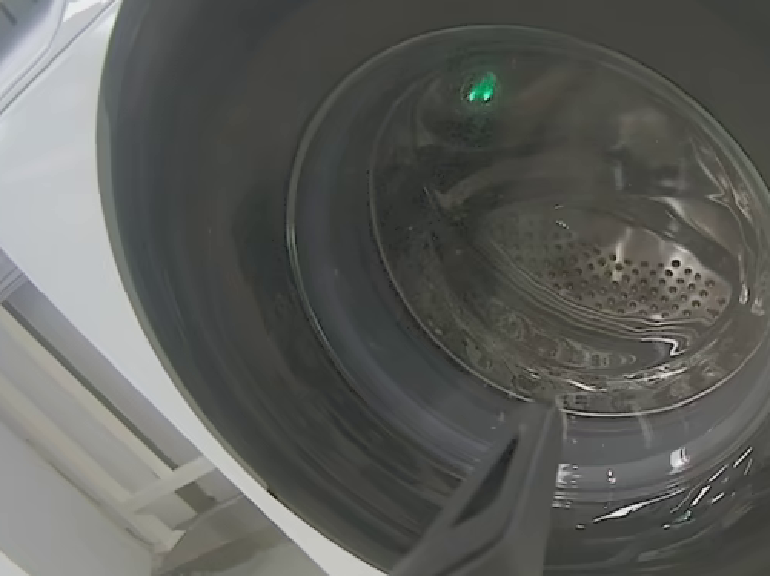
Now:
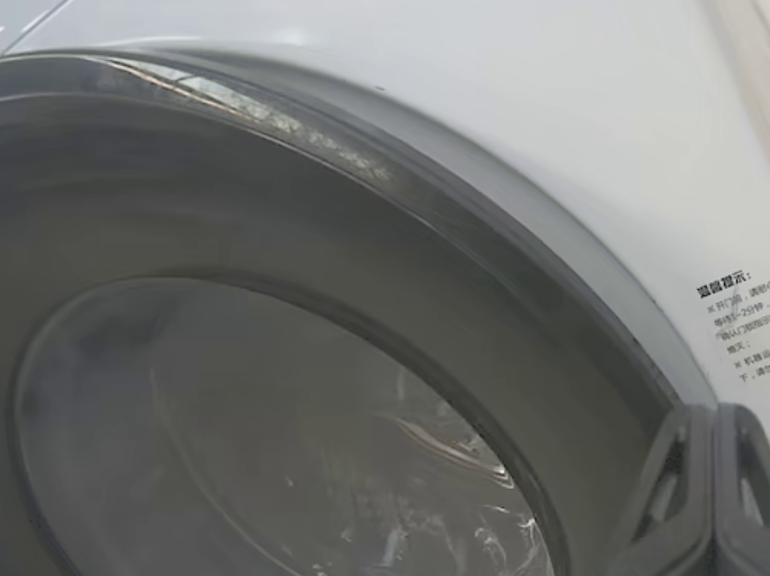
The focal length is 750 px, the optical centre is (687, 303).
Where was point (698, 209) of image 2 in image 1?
out of view
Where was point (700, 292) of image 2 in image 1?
out of view
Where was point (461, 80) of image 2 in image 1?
out of view
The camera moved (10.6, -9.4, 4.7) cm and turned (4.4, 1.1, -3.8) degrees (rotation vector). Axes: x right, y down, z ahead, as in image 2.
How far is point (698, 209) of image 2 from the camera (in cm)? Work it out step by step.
Match in image 1: out of view, so can't triangulate
Depth: about 26.7 cm
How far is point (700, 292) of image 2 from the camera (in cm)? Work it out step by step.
Match in image 1: out of view, so can't triangulate
Depth: about 28.0 cm
